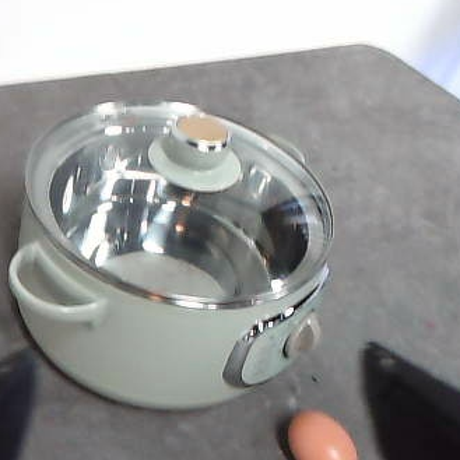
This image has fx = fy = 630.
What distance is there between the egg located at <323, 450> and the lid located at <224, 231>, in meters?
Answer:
0.214m.
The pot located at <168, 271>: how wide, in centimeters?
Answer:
22.1cm.
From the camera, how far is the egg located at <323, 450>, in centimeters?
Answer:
46.1cm.
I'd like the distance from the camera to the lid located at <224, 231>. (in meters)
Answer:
0.586m.
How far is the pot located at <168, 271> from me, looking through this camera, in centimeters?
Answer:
59.7cm.
